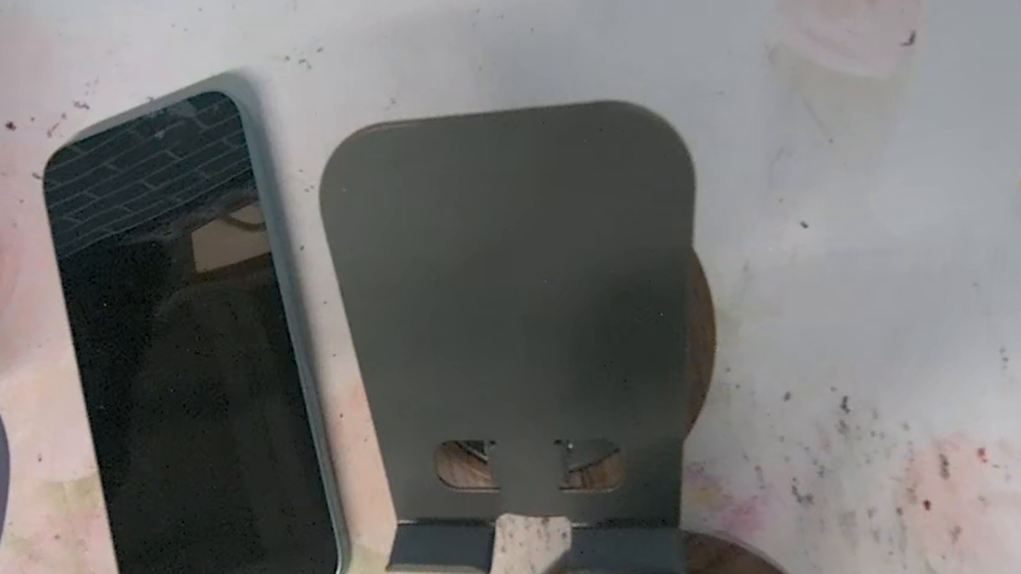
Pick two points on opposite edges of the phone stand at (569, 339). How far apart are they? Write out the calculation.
Actual span ≈ 6.8 cm
Opposite edges: (354, 342), (690, 338)
Span in pixels = √((690 − 354)² + (342 − 338)²) = 336 px
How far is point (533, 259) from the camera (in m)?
0.154
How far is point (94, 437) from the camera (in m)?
0.253
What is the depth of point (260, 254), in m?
0.244
